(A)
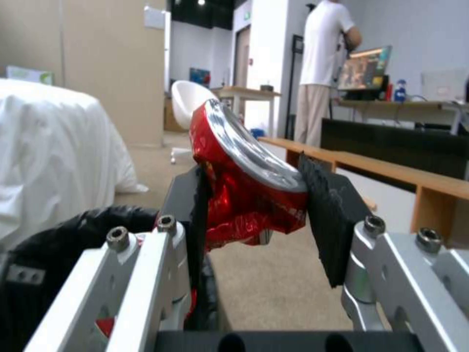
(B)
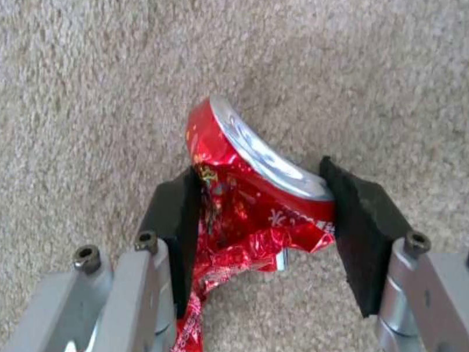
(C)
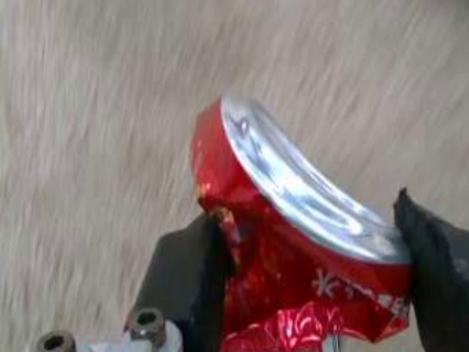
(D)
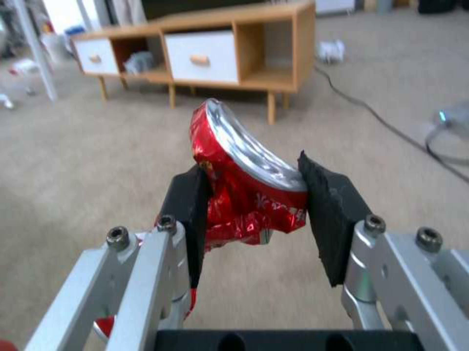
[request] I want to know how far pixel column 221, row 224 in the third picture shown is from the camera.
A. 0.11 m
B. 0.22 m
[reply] A
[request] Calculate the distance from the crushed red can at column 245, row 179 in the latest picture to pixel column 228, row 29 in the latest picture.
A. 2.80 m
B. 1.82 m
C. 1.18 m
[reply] C
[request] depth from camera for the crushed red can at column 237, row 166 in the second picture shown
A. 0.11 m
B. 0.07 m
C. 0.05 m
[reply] A
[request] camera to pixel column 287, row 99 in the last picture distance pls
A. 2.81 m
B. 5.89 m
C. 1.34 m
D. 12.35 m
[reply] C
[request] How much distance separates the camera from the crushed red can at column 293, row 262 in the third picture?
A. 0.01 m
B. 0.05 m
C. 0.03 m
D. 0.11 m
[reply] D
